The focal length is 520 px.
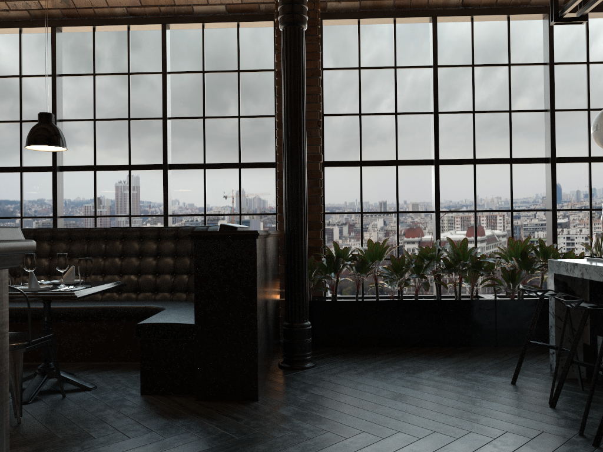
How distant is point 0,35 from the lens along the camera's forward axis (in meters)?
5.85

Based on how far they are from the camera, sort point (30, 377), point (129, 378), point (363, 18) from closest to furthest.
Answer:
point (30, 377)
point (129, 378)
point (363, 18)

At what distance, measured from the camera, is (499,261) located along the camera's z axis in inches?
206

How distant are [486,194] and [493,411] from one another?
2915 millimetres

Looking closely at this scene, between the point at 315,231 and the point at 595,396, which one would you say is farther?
the point at 315,231

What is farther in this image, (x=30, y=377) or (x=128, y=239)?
(x=128, y=239)

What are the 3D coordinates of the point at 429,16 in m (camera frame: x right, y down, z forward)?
(1.37, -2.25, 5.60)

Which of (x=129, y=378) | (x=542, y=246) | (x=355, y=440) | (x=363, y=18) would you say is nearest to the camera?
(x=355, y=440)

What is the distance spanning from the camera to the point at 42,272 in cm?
515

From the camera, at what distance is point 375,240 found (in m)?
5.68

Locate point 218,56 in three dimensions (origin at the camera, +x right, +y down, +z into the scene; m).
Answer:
(-0.91, -1.87, 5.76)

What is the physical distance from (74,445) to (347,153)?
12.8ft

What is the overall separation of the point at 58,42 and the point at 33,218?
1.98 meters

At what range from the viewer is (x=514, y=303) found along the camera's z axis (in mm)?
5044

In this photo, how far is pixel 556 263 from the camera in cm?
392

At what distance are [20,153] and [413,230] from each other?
4.43 meters

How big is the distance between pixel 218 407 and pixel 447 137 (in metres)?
3.77

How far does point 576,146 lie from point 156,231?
4.51m

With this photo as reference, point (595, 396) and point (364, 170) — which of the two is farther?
point (364, 170)

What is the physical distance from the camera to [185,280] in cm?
503

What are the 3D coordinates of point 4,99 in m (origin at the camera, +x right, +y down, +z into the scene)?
(-3.32, -1.42, 5.84)

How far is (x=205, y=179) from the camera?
18.8 feet

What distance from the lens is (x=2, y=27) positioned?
576 cm
